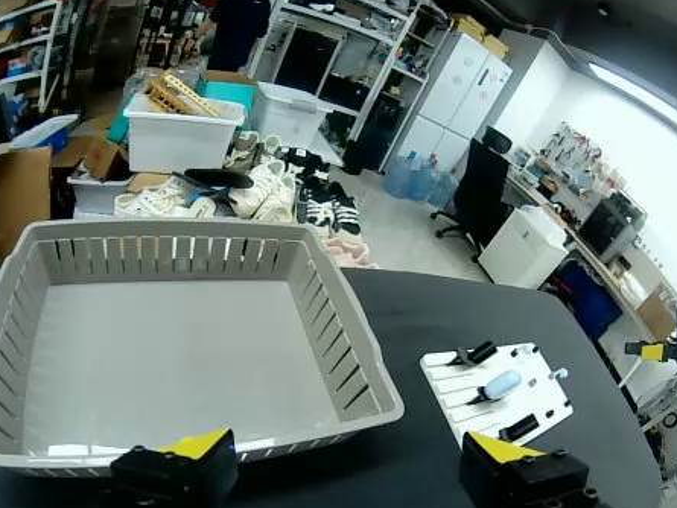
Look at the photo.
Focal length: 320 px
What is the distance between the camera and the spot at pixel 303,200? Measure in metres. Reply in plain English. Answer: 1.02 meters.
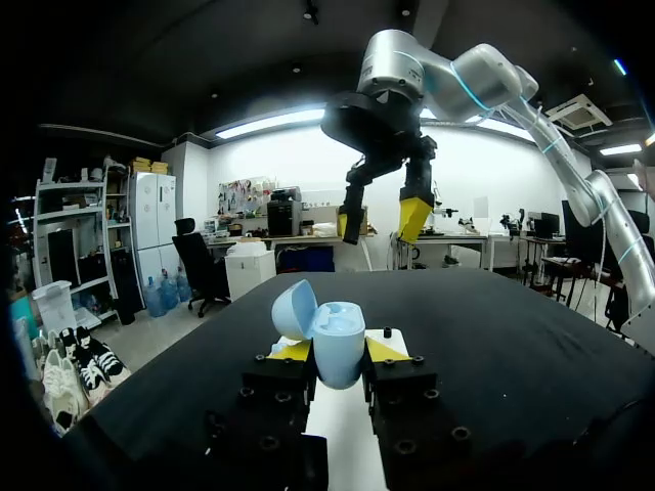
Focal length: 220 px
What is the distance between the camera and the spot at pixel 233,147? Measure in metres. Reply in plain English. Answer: 3.09 meters.
